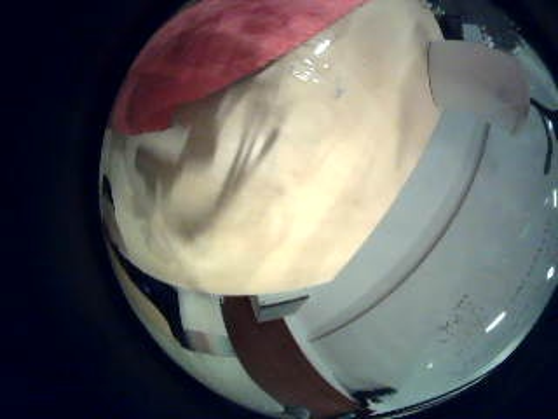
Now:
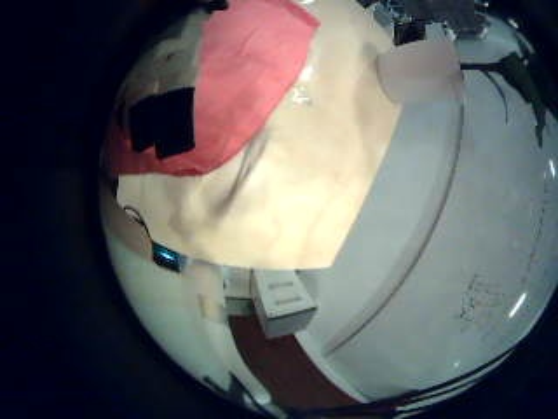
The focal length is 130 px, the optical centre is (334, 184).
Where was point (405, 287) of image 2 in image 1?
[399, 291]
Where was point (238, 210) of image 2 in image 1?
[225, 252]
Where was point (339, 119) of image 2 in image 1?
[376, 121]
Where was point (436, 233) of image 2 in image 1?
[440, 244]
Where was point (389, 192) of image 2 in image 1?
[399, 193]
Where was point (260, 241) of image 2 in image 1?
[258, 275]
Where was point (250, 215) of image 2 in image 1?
[242, 256]
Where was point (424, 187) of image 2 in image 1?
[437, 195]
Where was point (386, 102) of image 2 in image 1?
[429, 101]
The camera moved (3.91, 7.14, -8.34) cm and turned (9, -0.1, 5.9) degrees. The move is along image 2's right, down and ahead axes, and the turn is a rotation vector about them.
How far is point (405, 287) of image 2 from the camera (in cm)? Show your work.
Same point in image 1: (399, 291)
Lens distortion: too large to triangulate
Depth: about 52.8 cm
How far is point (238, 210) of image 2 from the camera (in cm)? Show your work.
Same point in image 1: (225, 252)
Lens distortion: too large to triangulate
Depth: about 18.7 cm
